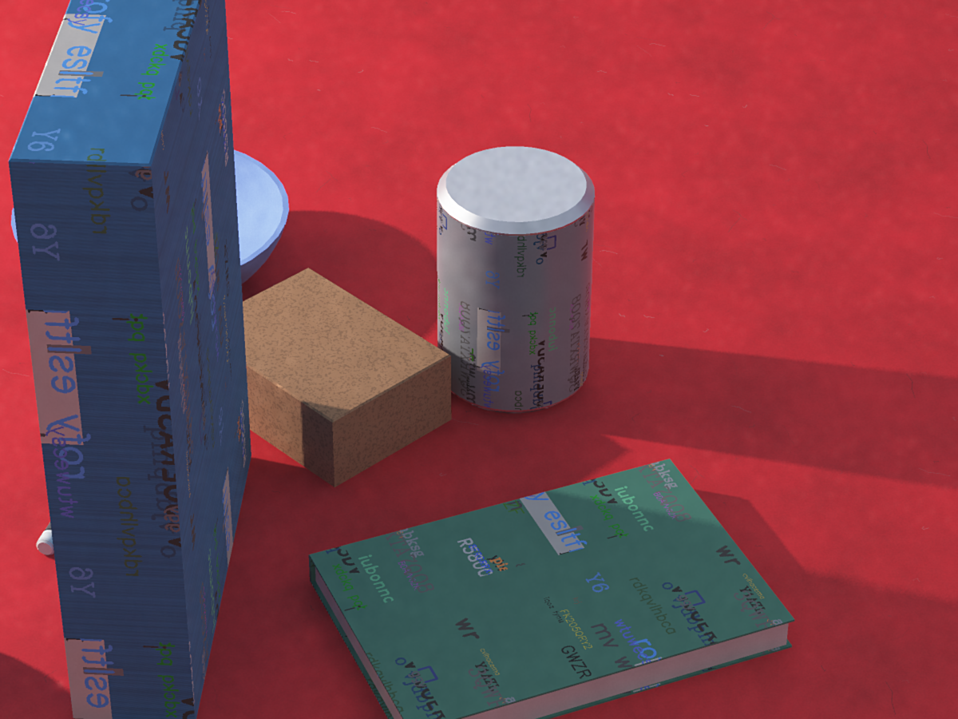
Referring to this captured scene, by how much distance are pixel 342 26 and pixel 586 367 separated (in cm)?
38.3

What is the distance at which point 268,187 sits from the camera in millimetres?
1372

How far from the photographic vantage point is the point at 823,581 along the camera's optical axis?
1177 mm

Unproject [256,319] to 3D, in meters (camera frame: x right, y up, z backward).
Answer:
(-0.107, 0.019, -1.270)

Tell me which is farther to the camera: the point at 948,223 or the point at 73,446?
the point at 948,223

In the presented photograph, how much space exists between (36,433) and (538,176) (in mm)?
268

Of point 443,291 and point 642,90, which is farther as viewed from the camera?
point 642,90

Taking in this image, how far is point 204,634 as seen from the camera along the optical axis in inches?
44.01

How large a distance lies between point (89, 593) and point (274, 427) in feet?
0.665

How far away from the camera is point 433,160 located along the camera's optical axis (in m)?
1.462

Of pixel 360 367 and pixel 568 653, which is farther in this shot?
pixel 360 367

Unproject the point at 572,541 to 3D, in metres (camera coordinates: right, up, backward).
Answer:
(0.041, -0.081, -1.174)

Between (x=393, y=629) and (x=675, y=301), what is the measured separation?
0.301 m

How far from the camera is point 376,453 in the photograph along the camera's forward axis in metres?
1.239

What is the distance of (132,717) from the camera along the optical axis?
3.612ft

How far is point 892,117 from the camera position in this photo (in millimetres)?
1502

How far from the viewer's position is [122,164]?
0.941 metres
